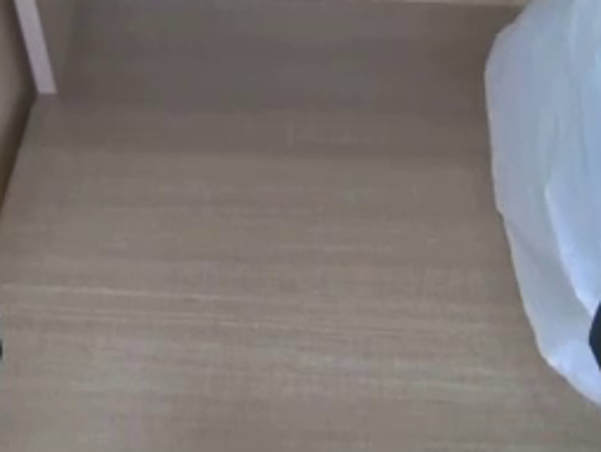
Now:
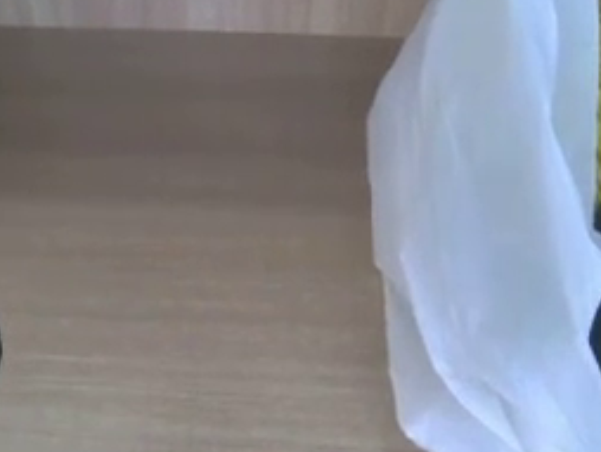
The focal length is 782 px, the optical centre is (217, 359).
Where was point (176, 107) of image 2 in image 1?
[283, 68]
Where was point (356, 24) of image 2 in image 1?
out of view
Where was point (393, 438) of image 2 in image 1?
[530, 368]
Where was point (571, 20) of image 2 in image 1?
out of view
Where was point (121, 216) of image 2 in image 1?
[244, 168]
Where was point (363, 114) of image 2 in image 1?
[463, 75]
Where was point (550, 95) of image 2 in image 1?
out of view
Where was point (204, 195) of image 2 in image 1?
[321, 149]
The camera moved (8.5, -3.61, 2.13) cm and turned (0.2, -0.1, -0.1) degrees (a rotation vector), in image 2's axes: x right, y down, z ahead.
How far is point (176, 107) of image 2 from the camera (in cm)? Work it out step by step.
In image 1: (283, 68)
Lens distortion: small
Without the rotation = (283, 68) rotated by (-0.2, 0.1, 0.1) degrees = (285, 71)
Shift in x = 285 − 176 = 109 px
Pixels from centre = 285 − 217 = 68 px
Depth = (focal length × move right − pixels from centre × move ahead) ÷ shift = (782 × 8.5 − 68 × 2.13) ÷ 109 = (6647 − 144.84) ÷ 109 = 6502.16 ÷ 109 = 59.7 cm
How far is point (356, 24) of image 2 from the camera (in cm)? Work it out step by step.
In image 1: out of view, so can't triangulate
Depth by eye ≈ 62.6 cm
